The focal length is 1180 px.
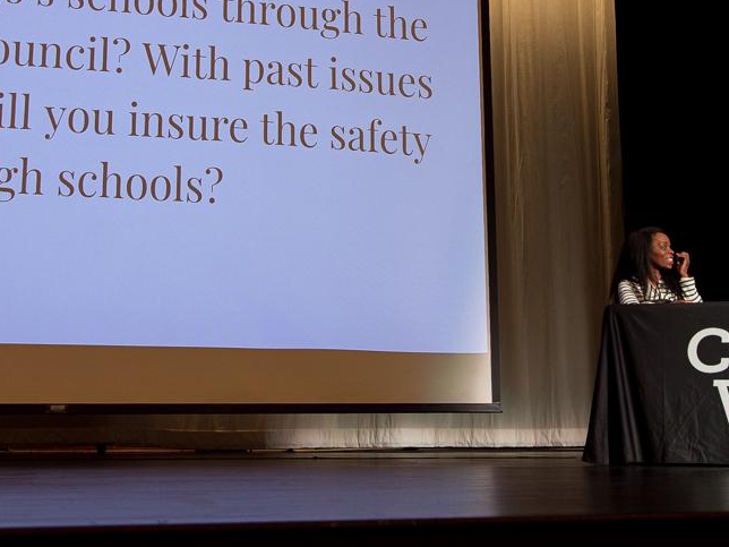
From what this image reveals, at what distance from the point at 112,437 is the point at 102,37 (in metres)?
1.79

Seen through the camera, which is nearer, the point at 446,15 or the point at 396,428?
the point at 446,15

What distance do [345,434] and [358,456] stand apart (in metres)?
0.66

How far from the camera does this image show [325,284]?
13.5ft

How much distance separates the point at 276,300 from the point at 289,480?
159cm

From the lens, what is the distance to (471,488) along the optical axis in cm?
227

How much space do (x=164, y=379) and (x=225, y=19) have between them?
1247 millimetres

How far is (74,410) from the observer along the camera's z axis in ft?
12.9

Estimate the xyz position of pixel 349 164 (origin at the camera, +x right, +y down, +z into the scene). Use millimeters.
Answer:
(-54, -385, 4158)

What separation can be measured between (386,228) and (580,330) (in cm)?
222

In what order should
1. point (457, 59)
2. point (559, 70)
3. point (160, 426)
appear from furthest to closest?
point (559, 70) > point (160, 426) > point (457, 59)

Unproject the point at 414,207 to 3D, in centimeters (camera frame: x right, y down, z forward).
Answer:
(18, -24, 425)

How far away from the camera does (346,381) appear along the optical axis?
4.14 meters

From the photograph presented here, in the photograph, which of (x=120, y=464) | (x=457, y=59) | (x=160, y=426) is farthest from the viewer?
(x=160, y=426)

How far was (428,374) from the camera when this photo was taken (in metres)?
4.24

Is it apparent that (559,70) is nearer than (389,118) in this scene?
No

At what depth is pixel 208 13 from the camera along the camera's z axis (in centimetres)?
403

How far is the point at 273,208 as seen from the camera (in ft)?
13.3

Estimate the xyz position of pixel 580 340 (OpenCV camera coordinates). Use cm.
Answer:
(111, 34, 611)

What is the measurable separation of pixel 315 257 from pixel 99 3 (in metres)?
1.14

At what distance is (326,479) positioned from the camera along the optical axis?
2.61 metres

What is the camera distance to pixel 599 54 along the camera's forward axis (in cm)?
629

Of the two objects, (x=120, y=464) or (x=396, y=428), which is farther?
(x=396, y=428)
